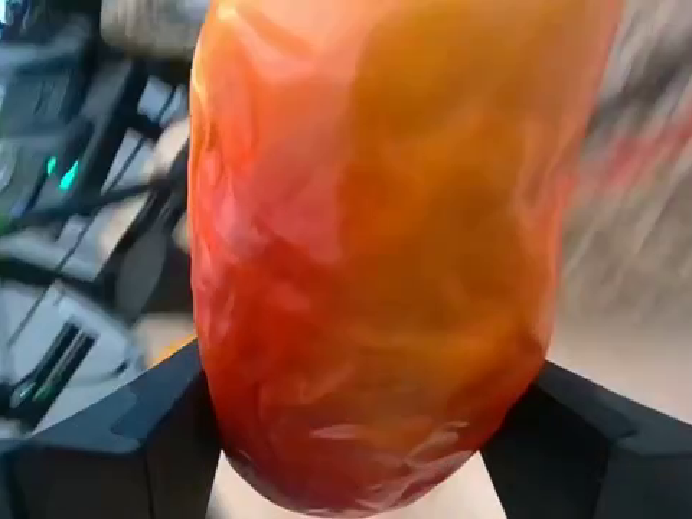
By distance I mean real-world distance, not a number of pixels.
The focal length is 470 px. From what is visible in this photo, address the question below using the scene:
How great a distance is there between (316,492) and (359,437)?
1.5cm

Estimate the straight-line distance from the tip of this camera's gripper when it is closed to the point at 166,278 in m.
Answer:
0.437

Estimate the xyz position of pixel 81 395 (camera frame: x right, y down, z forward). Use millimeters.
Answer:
(-411, 212, 686)

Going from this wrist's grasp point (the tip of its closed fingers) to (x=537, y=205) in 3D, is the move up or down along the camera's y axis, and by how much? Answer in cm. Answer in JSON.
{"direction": "up", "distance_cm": 2.7}

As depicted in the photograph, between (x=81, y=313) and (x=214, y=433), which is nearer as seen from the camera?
(x=214, y=433)

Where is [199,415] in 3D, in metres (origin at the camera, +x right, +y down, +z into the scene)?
(-0.025, 0.026, 0.076)

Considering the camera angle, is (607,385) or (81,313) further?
(81,313)

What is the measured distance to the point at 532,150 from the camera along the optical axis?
6.6 centimetres

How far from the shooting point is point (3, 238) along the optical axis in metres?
0.517

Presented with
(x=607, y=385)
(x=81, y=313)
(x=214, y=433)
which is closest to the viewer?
(x=214, y=433)

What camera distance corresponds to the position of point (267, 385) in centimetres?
7.5

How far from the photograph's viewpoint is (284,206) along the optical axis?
0.066 meters

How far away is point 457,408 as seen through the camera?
3.03 inches

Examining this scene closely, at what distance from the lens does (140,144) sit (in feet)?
2.734

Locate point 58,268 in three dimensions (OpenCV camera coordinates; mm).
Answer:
(-377, 12, 578)

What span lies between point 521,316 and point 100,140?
2.875ft

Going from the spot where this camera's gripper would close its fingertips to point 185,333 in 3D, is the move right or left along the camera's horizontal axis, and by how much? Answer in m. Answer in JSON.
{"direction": "left", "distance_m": 0.208}

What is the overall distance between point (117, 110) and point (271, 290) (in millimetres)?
875

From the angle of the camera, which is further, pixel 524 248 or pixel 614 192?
pixel 614 192

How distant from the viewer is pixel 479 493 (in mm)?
344

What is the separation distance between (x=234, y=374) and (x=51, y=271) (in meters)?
0.611

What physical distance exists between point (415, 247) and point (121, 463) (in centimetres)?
4.6

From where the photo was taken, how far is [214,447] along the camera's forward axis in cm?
8.5

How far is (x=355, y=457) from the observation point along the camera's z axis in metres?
0.079

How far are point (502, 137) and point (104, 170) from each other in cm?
88.3

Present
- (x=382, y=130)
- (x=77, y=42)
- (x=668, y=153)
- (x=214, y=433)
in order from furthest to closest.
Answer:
1. (x=77, y=42)
2. (x=668, y=153)
3. (x=214, y=433)
4. (x=382, y=130)

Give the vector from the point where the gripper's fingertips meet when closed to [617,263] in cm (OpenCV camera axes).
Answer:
(12.5, -1.7, 11.9)
